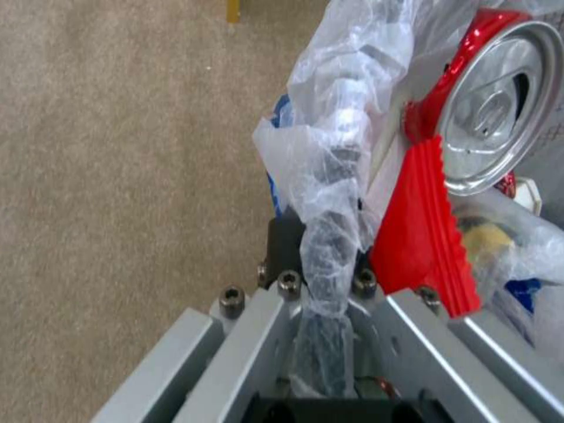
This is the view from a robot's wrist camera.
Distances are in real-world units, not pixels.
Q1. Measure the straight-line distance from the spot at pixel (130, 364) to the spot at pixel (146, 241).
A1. about 12.5 cm

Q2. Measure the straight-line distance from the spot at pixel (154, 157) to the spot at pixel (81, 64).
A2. about 18.8 cm

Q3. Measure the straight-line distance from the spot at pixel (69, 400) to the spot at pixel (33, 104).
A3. about 34.3 cm

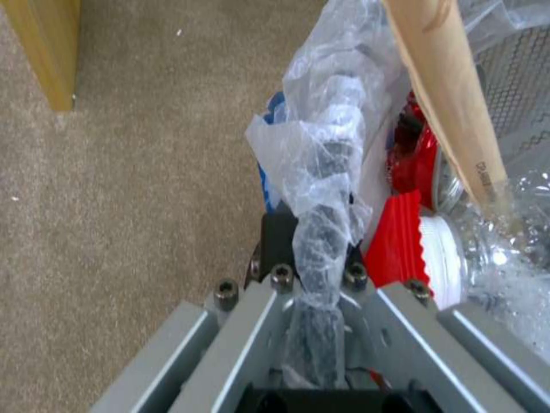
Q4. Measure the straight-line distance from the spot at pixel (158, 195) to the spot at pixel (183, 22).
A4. about 27.2 cm

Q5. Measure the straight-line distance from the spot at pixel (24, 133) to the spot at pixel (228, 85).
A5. about 30.2 cm

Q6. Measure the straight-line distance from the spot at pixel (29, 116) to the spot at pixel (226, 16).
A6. about 35.4 cm

